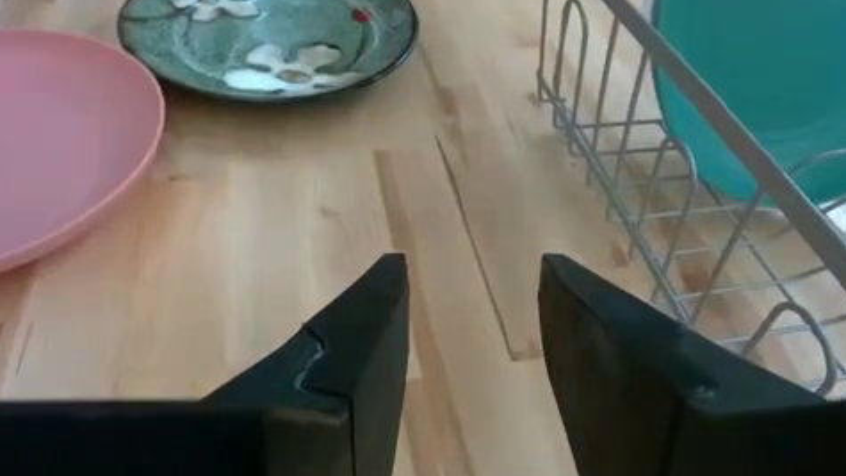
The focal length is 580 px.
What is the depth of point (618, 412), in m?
0.074
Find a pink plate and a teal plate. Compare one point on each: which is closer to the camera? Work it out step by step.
Pink plate: pixel (20, 113), depth ≈ 34.9 cm
Teal plate: pixel (257, 25), depth ≈ 44.4 cm
Comparison: 34.9 < 44.4
Closer: pink plate
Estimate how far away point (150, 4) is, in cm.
42.7
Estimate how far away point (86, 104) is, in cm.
35.6
